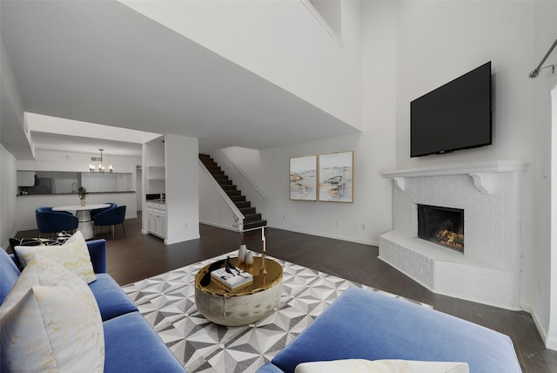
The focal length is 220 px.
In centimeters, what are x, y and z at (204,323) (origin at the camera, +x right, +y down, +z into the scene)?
(-71, 133, 216)

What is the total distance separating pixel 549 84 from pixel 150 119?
5.07 m

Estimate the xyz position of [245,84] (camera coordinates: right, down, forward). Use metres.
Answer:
(-0.38, -1.20, 2.60)

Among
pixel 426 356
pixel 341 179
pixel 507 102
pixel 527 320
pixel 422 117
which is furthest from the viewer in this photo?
pixel 341 179

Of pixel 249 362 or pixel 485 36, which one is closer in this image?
pixel 249 362

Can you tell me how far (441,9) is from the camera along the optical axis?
11.6 ft

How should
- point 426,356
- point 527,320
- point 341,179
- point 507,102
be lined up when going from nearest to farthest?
point 426,356, point 527,320, point 507,102, point 341,179

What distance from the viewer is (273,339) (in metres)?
1.94

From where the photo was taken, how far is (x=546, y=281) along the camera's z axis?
1.97 m

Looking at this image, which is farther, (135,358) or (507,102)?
(507,102)

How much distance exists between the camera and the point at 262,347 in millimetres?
1849

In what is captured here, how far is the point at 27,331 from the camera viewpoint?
2.40ft

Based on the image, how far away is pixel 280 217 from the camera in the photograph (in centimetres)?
652

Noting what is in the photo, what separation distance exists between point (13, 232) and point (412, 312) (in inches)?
356

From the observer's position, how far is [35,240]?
2137mm

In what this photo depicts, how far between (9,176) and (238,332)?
7.02 meters

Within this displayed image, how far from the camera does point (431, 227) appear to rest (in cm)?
362

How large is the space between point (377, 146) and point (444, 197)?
179cm

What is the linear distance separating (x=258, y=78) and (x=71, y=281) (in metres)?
2.31

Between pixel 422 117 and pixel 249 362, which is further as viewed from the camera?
pixel 422 117

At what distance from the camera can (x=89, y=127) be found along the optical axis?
562 cm

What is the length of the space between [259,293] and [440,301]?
2.17 meters

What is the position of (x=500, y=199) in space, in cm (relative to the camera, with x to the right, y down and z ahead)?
(258, 15, 258)
